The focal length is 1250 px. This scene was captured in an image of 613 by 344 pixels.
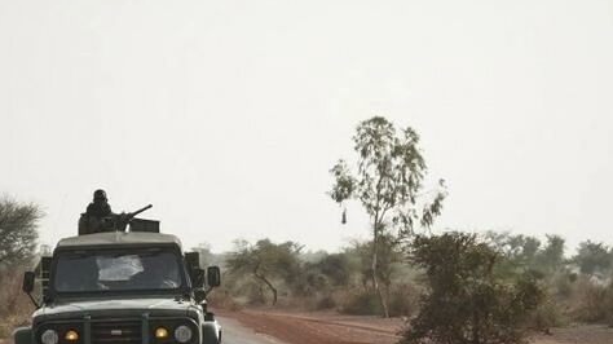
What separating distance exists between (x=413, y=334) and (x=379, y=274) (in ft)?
119

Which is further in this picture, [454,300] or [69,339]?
[454,300]

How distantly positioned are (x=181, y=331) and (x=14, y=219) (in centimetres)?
6049

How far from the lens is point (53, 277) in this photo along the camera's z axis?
15552 millimetres

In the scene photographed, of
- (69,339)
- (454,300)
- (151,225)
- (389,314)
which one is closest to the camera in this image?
(69,339)

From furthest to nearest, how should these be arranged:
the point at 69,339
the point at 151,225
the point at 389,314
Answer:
the point at 389,314 → the point at 151,225 → the point at 69,339

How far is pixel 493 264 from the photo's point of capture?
40550mm

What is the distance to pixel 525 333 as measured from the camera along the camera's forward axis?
38.8 m

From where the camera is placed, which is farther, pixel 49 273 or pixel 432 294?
pixel 432 294

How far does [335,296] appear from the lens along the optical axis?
259ft

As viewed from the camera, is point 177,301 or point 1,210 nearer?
point 177,301

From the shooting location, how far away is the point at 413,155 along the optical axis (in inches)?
2622

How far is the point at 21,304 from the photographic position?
190ft

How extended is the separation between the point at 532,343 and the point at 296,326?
10.7 metres

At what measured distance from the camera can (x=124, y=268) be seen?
1571 centimetres

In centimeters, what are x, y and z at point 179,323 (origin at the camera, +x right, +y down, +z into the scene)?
(-144, 172, 1417)

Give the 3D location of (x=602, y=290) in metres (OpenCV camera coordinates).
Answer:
(14.45, 5.80, 63.26)

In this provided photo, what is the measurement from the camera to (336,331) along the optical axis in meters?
49.7

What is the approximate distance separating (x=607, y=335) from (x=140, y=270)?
36.6 meters

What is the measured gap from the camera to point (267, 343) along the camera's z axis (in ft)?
117

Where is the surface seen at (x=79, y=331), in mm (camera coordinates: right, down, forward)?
(-2550, 1800, 13984)

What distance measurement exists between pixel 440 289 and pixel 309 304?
40.7 m

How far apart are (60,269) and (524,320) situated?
25.4 m
